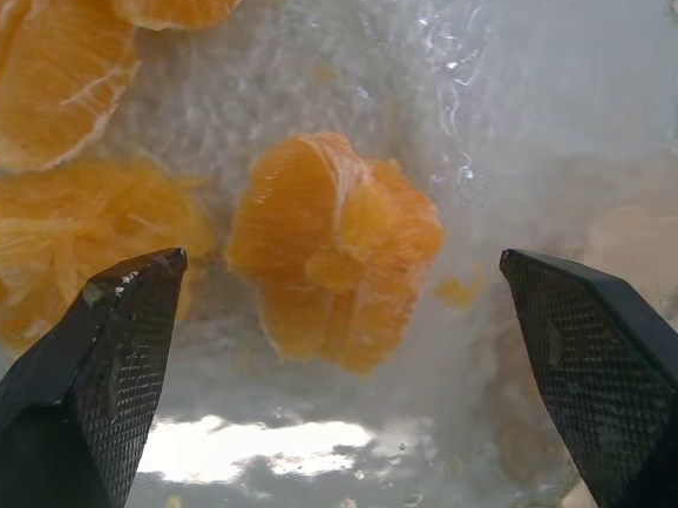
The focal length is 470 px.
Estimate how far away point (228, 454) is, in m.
0.135
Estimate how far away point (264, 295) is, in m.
0.107
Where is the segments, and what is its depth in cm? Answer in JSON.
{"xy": [333, 250], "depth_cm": 9.7}
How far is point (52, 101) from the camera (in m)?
0.095
